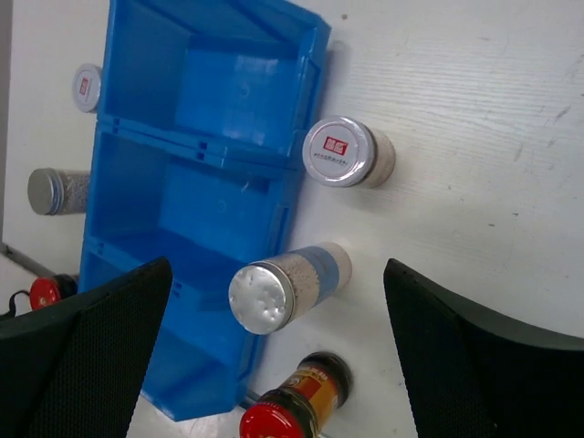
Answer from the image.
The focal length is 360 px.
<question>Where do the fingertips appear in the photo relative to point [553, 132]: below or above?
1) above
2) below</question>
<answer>2</answer>
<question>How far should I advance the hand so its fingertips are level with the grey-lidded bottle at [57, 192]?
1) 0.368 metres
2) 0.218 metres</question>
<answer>2</answer>
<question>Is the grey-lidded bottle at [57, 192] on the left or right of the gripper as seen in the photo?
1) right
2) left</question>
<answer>2</answer>
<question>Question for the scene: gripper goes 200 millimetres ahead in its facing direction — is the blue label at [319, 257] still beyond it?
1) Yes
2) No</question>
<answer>2</answer>
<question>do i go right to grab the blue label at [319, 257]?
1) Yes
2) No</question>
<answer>1</answer>
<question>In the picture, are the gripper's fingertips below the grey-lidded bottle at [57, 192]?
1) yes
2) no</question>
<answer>1</answer>
